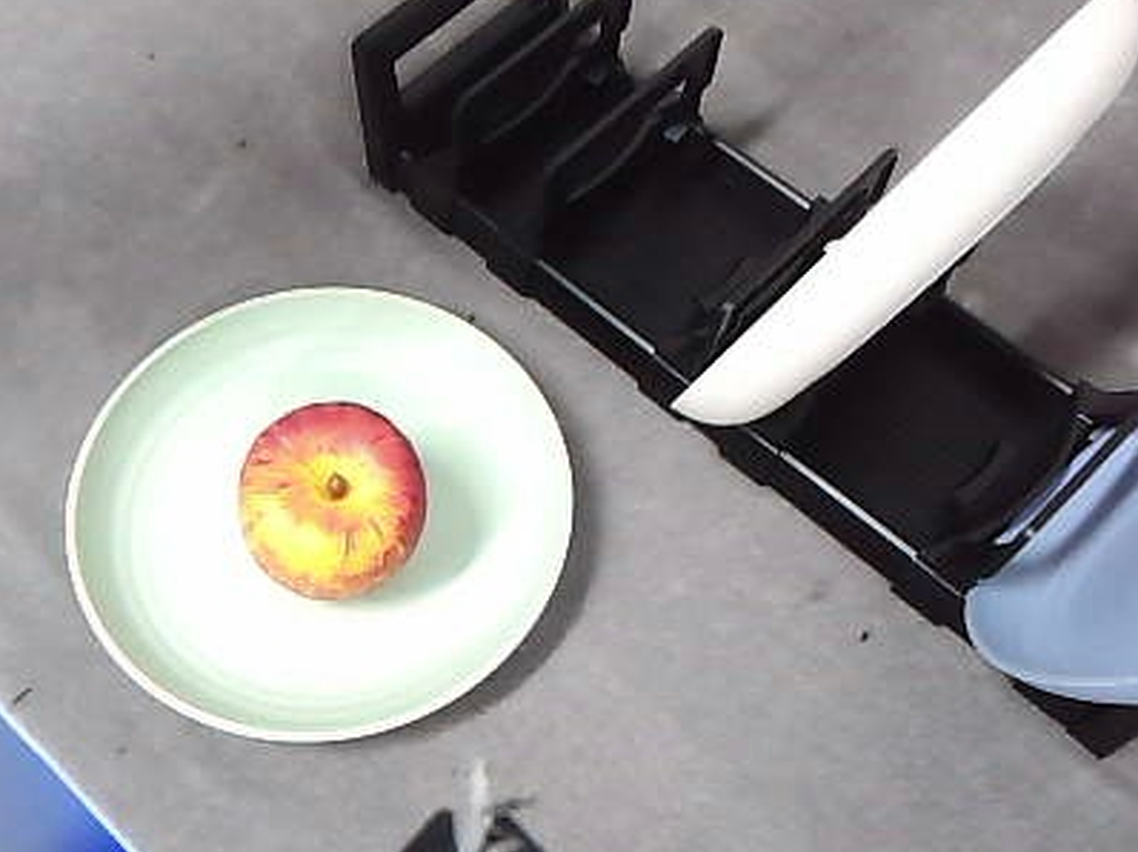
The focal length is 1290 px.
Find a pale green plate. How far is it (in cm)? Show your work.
Pixel: (258, 659)
Edge pixels: (67, 514), (570, 514)
Size in pixels = 570 - 67 = 503 px
Real size ≈ 19.8 cm
Distance from the camera = focal length × real size / size in pixels = 1290 × 19.8 / 503 = 50.8 cm
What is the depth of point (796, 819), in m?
0.480
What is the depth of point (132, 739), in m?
0.496
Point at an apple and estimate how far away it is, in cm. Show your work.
Pixel: (333, 484)
Edge pixels: (331, 404), (331, 598)
Size in pixels = 598 - 404 = 194 px
Real size ≈ 7.2 cm
Distance from the camera = focal length × real size / size in pixels = 1290 × 7.2 / 194 = 47.9 cm
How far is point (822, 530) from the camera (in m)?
0.525
